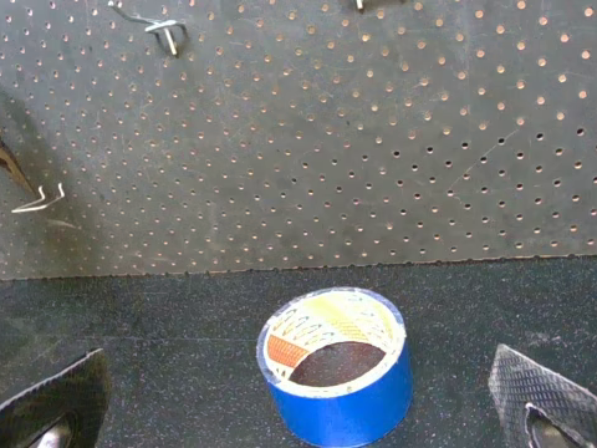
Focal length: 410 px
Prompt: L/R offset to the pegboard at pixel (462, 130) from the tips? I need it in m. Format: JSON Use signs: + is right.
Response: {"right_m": 0.117}

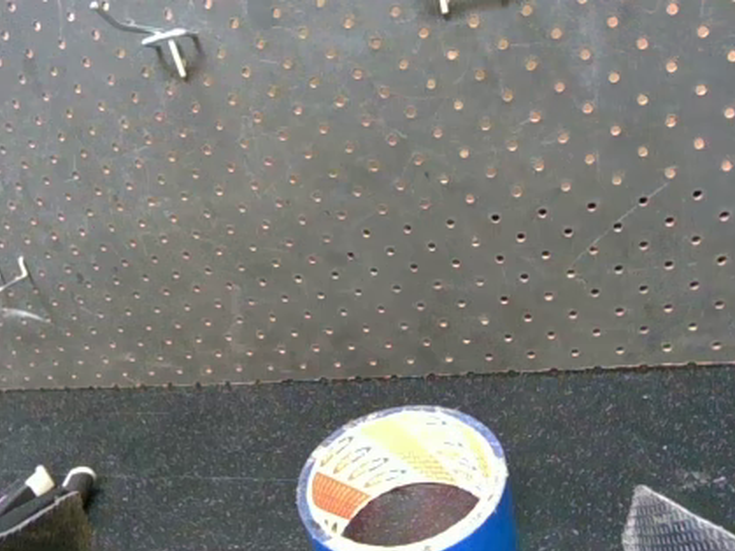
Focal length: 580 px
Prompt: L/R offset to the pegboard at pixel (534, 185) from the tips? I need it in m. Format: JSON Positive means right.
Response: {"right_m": 0.092}

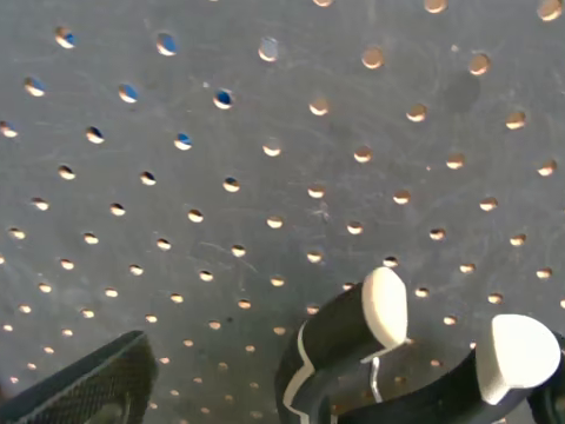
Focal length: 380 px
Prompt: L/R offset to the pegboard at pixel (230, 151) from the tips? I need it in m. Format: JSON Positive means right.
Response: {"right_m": -0.030}

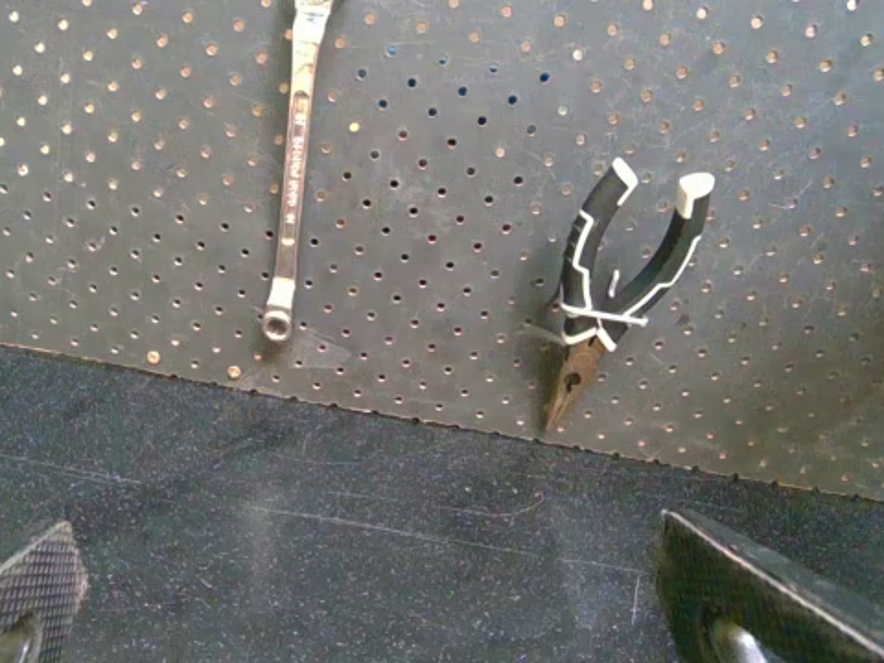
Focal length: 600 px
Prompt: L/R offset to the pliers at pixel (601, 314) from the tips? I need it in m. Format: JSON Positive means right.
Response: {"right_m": 0.112}

